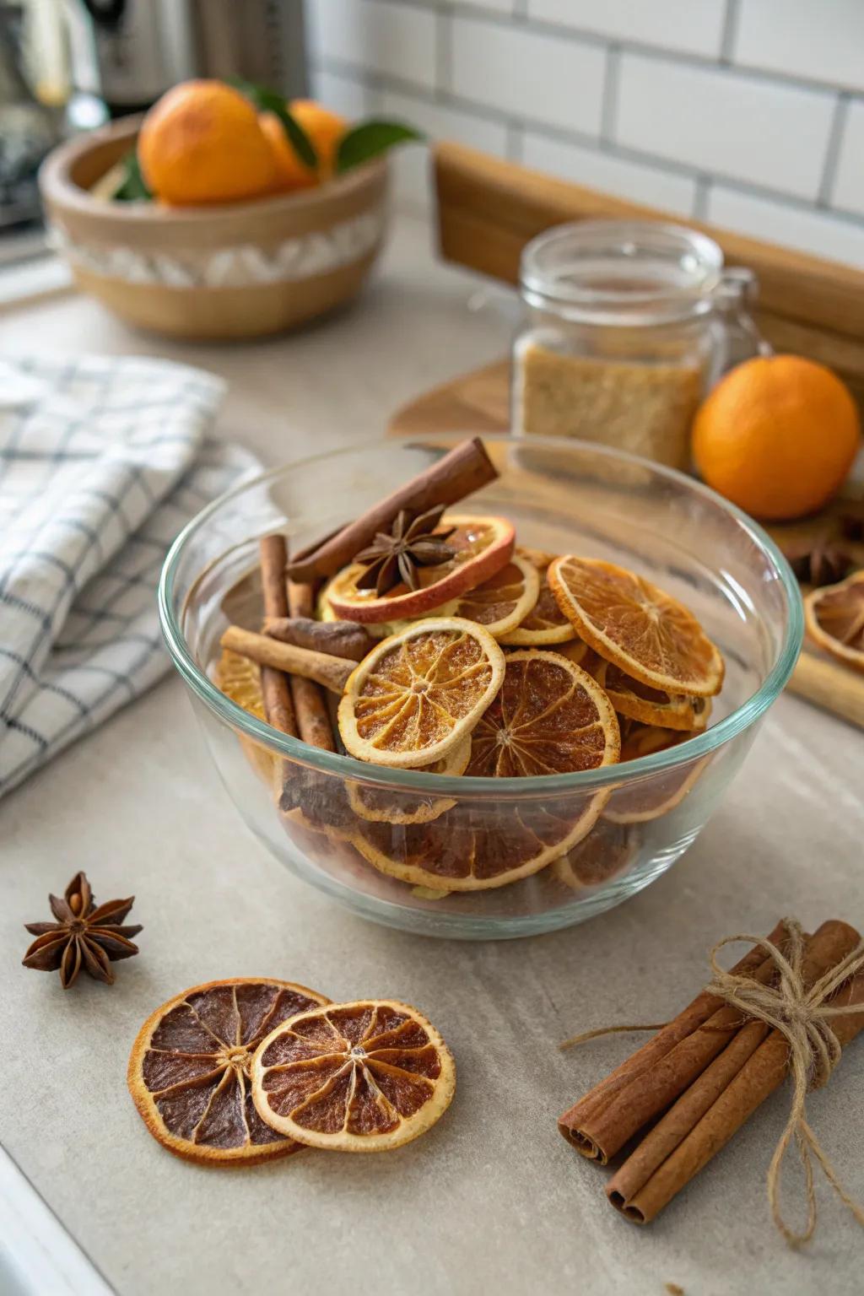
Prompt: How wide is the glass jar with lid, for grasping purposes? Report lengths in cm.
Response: 10.7

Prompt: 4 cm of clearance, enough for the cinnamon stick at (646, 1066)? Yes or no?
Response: yes

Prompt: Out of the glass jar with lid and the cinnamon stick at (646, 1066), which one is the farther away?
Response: glass jar with lid

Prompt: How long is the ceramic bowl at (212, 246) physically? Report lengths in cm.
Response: 17.0

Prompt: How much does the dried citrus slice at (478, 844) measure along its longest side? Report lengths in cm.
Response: 7.1

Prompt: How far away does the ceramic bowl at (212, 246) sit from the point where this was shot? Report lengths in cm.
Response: 91.8

